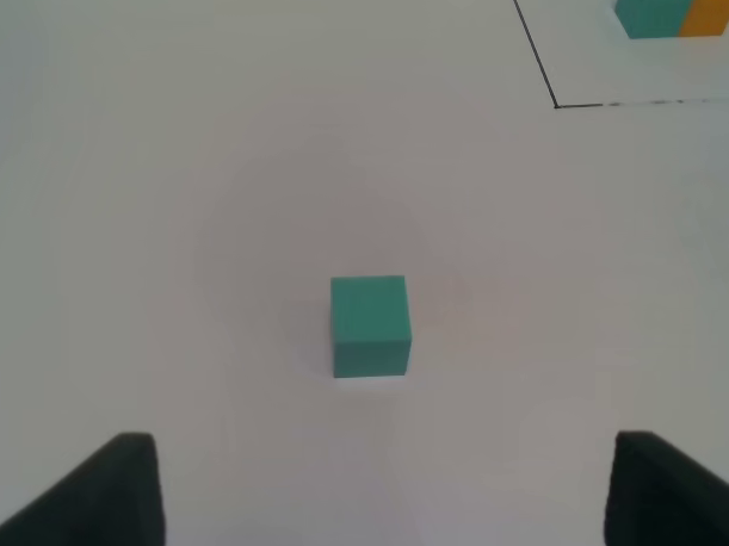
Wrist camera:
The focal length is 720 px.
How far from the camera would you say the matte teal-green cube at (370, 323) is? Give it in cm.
33.2 cm.
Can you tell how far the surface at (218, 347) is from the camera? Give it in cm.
36.7 cm.
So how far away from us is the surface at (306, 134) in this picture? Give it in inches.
18.1 in.
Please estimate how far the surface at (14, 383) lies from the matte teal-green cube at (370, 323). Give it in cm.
17.5 cm.
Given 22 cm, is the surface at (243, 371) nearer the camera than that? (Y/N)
N.
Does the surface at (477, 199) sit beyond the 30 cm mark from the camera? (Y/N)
Y.
